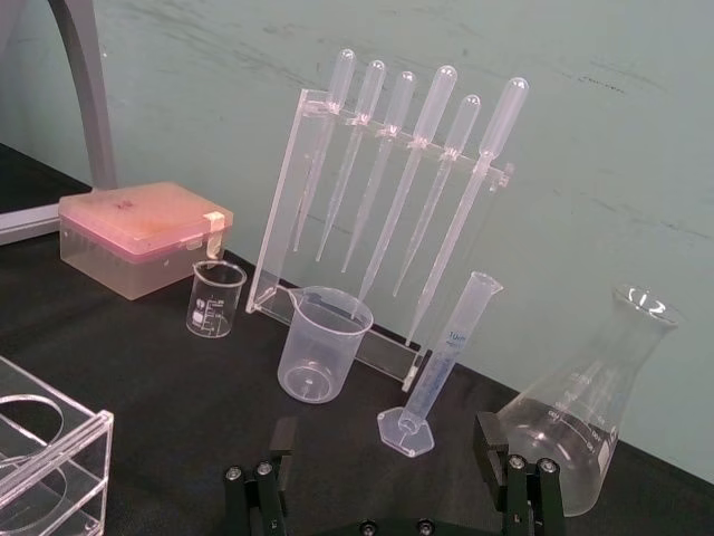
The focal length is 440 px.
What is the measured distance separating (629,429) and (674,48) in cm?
50.8

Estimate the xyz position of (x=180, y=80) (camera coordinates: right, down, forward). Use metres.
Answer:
(-0.297, -0.318, 0.714)

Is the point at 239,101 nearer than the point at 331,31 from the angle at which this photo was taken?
No

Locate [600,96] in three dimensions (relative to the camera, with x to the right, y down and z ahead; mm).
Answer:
(289, -216, 526)

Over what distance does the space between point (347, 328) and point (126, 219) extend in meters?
0.196

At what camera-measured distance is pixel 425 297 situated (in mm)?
346

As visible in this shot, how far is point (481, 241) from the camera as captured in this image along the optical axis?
2.083ft

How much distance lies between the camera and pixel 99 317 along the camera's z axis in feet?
1.049

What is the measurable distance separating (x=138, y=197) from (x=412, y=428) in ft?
0.990

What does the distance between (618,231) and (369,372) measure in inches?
15.97

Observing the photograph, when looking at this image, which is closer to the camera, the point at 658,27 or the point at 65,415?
the point at 65,415

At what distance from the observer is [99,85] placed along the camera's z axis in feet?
1.221

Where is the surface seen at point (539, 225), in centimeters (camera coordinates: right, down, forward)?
(24.2, -6.8, 59.7)

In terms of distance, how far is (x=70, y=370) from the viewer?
273 mm

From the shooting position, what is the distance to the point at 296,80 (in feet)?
2.129

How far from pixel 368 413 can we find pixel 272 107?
52.2 cm

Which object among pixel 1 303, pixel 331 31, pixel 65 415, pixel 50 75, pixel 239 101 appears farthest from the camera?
pixel 50 75

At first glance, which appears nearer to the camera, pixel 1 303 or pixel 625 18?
pixel 1 303

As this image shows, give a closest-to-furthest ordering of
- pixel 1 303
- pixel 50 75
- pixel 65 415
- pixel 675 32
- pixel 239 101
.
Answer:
pixel 65 415
pixel 1 303
pixel 675 32
pixel 239 101
pixel 50 75

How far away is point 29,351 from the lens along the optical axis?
0.902ft

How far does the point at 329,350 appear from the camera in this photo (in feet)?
0.962

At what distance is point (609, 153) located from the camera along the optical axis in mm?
541

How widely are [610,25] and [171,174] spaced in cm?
69.7
